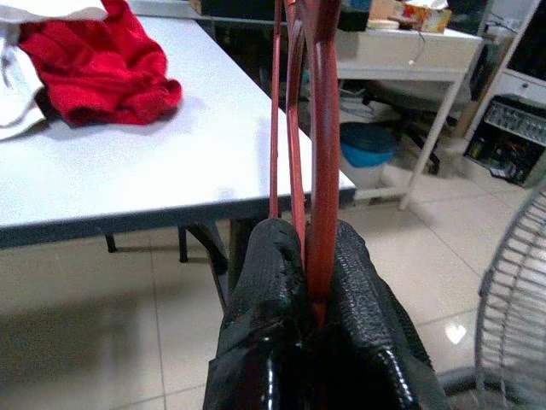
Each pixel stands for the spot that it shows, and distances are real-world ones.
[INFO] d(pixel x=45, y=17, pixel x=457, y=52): 1.19 m
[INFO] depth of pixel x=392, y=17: 1.06 m
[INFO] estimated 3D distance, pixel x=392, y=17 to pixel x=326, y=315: 1.22 m
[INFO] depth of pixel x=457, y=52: 1.11 m
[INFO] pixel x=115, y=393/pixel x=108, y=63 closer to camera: Pixel x=108, y=63
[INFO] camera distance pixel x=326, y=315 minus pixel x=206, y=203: -0.17 m
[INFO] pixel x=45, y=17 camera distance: 0.28 m
